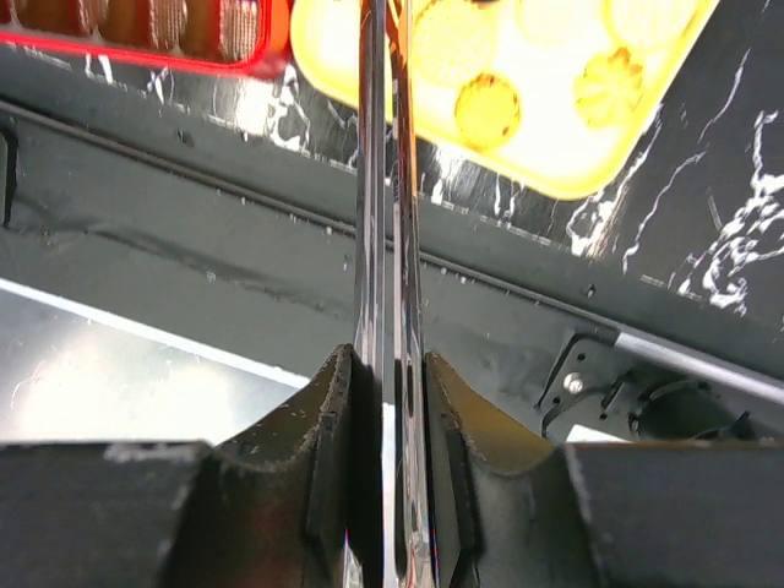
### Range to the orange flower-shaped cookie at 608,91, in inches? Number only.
11.3

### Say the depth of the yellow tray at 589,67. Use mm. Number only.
287

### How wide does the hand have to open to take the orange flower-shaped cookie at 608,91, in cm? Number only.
4.0

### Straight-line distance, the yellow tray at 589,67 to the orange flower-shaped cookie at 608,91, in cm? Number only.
1.8

